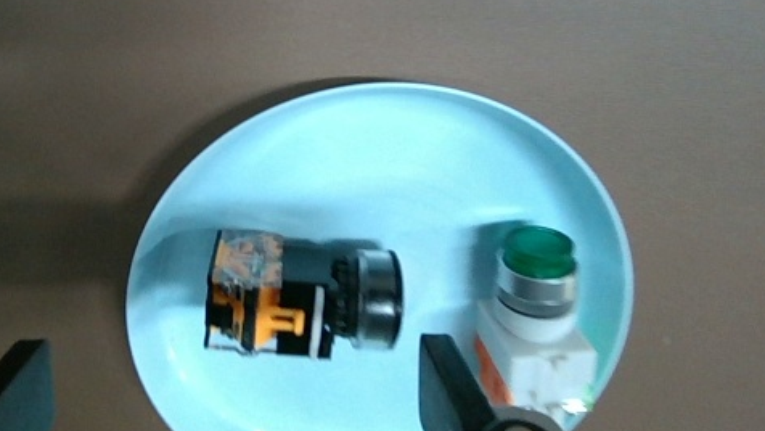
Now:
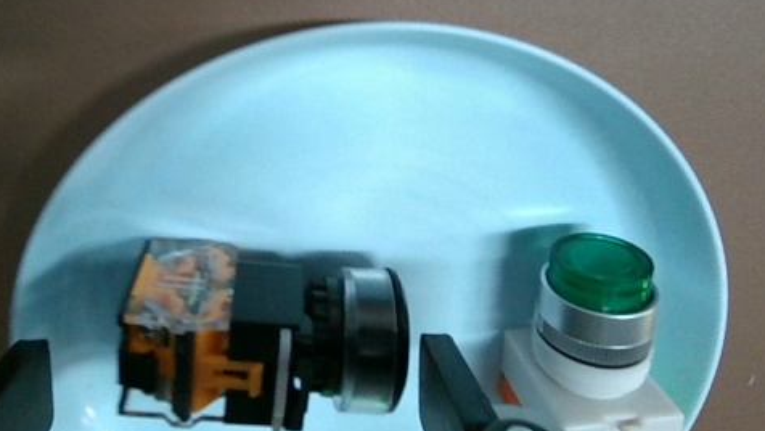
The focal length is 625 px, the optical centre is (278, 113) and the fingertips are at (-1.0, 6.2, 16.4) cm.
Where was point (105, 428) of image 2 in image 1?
[183, 366]
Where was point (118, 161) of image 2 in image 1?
[201, 175]
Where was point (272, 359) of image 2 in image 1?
[310, 309]
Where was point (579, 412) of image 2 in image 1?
[523, 350]
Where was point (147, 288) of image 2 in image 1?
[223, 260]
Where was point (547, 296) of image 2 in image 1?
[502, 270]
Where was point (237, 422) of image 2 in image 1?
[285, 353]
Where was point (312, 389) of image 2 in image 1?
[336, 332]
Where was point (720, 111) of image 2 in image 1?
[626, 139]
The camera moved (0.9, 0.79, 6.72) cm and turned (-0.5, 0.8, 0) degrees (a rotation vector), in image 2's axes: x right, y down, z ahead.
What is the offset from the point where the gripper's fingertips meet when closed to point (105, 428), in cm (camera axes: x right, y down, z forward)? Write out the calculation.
Same point in image 1: (183, 366)
Lens distortion: small
Corrected for the turn = (183, 366) rotated by (0.5, -0.8, 0) degrees = (174, 360)
Disparity in x = 174 − 105 = 69 px
Pixels from centre = 174 − 278 = -104 px
Depth = (focal length × move right − pixels from centre × move ahead) / disparity = (625 × 0.9 − (-104) × 6.72) / 69 = (562.5 − (-698.88)) / 69 = 1261.38 / 69 = 18.3 cm
Right of the camera = (x − centre x) × depth / focal length = (105 − 278) × 18.3 / 625 = -5.1 cm
Down from the camera = (y − centre y) × depth / focal length = (428 − 113) × 18.3 / 625 = 9.2 cm
Offset = (right, down, depth) − fingertips = (-5.1, 9.2, 18.3) − (-1.0, 6.2, 16.4) = (-4.1, 3.0, 1.9) cm
Between the fingers? no
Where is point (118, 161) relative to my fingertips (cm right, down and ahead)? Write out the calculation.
Same point in image 1: (201, 175)
Lens distortion: small
Corrected for the turn = (201, 175) rotated by (0.5, -0.8, 0) degrees = (192, 170)
Disparity in x = 192 − 118 = 74 px
Pixels from centre = 192 − 278 = -86 px
Depth = (focal length × move right − pixels from centre × move ahead) / disparity = (625 × 0.9 − (-86) × 6.72) / 74 = (562.5 − (-577.92)) / 74 = 1140.42 / 74 = 15.4 cm
Right of the camera = (x − centre x) × depth / focal length = (118 − 278) × 15.4 / 625 = -3.9 cm
Down from the camera = (y − centre y) × depth / focal length = (161 − 113) × 15.4 / 625 = 1.2 cm
Offset = (right, down, depth) − fingertips = (-3.9, 1.2, 15.4) − (-1.0, 6.2, 16.4) = (-2.9, -5.0, -1.0) cm
Between the fingers? no
